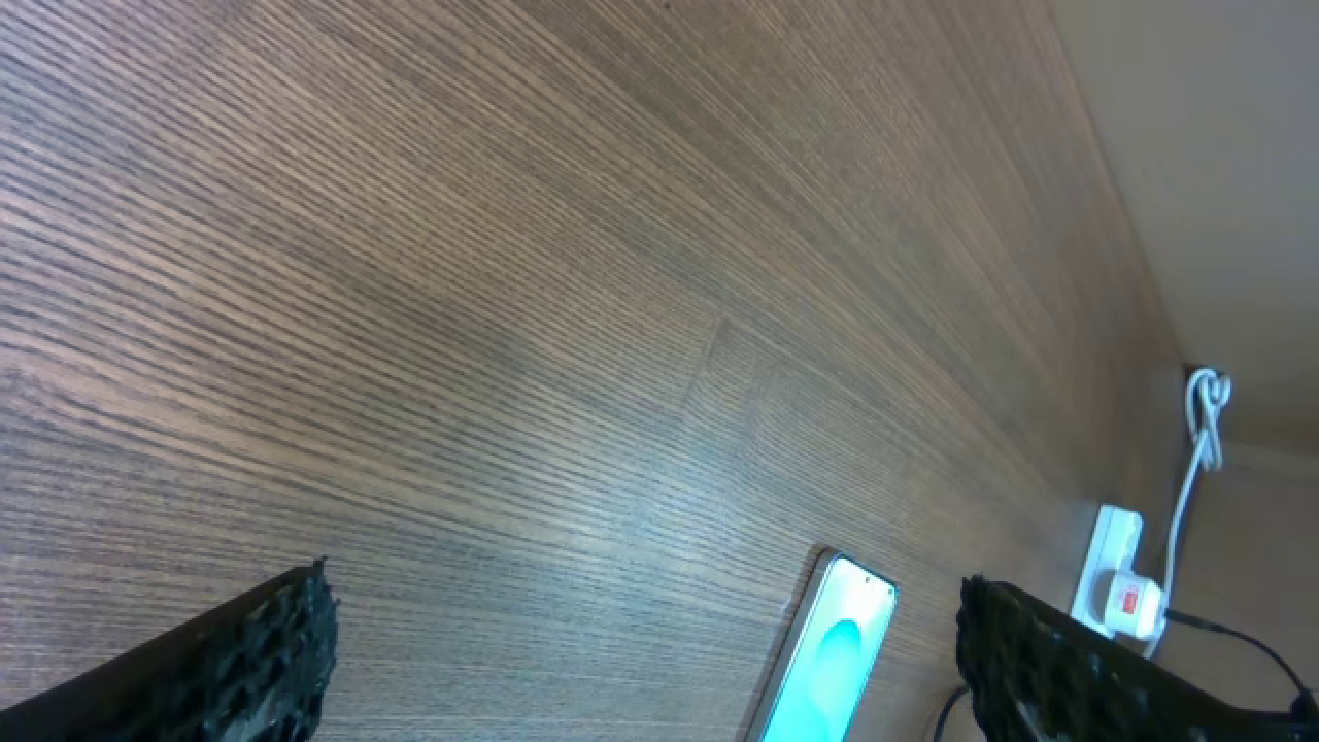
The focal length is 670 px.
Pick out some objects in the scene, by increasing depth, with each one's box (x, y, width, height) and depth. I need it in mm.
- smartphone: [746, 550, 153, 192]; 305 mm
- white plug adapter: [1105, 571, 57, 70]; 538 mm
- white power strip: [1070, 505, 74, 134]; 580 mm
- white cable: [1142, 367, 90, 293]; 745 mm

